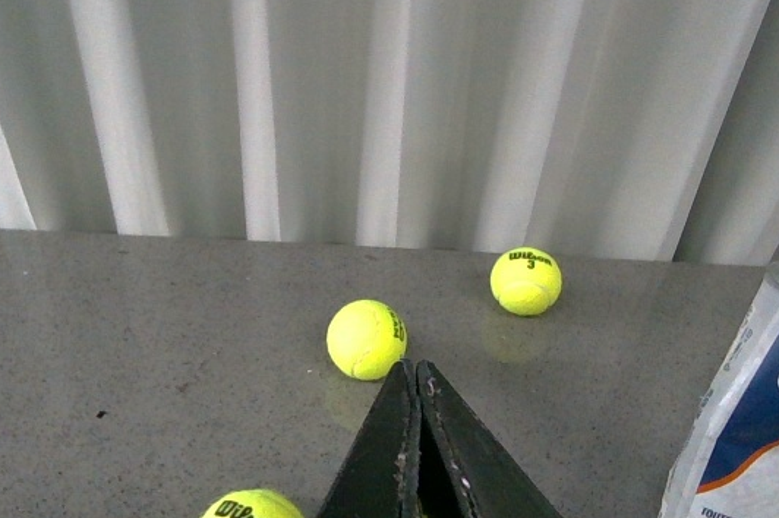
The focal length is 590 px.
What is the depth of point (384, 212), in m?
0.68
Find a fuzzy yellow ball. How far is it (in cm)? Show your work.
Position in the image: (524, 274)
Edges: (491, 281), (561, 281)
Apparent size = 561 - 491 = 70 px
Physical size ~ 6.7 cm
Distance from the camera = focal length * physical size / apparent size = 590 * 6.7 / 70 = 56.5 cm
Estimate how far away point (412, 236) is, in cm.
70.0
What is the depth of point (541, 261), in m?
0.57
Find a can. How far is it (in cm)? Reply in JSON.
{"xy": [740, 505], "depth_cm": 30.7}
